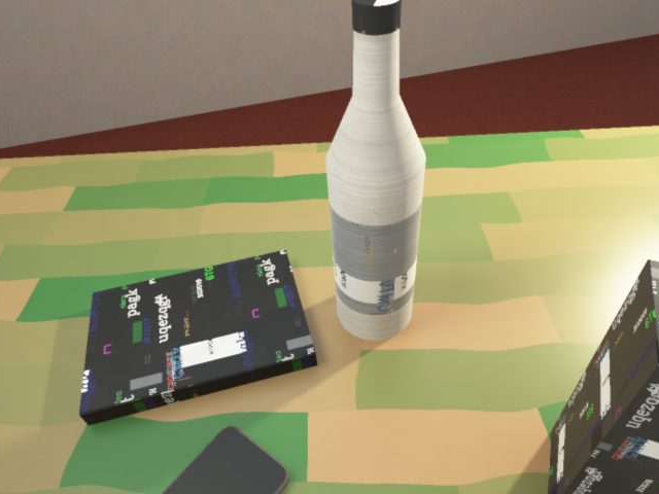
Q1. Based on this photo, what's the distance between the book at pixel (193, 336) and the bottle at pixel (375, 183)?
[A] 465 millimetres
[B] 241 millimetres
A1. B

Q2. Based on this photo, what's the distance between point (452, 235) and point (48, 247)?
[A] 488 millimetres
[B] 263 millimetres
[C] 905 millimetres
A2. A

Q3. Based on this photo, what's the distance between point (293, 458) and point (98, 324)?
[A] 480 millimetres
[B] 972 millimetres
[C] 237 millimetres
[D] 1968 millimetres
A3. C

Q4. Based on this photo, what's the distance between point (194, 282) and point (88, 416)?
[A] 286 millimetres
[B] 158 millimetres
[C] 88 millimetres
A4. B

